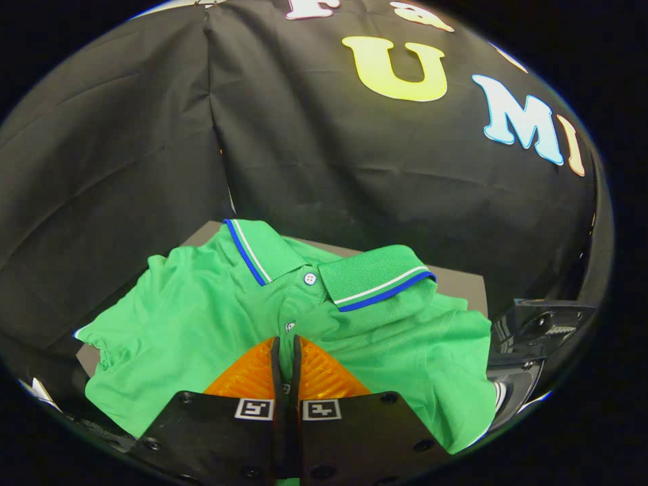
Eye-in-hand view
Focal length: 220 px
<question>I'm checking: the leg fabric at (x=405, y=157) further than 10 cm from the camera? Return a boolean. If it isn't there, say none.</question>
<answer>none</answer>
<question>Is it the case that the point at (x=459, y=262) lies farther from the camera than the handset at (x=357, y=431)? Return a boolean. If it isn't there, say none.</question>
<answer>none</answer>
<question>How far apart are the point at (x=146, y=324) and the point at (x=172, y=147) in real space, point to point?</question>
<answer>The distance separating the point at (x=146, y=324) and the point at (x=172, y=147) is roughly 61.6 cm.</answer>
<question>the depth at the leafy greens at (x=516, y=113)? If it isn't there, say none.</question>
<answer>none</answer>
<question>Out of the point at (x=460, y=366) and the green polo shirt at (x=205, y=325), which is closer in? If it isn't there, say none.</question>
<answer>Comparing the point at (x=460, y=366) with the green polo shirt at (x=205, y=325), the nearer to the camera is the point at (x=460, y=366).</answer>
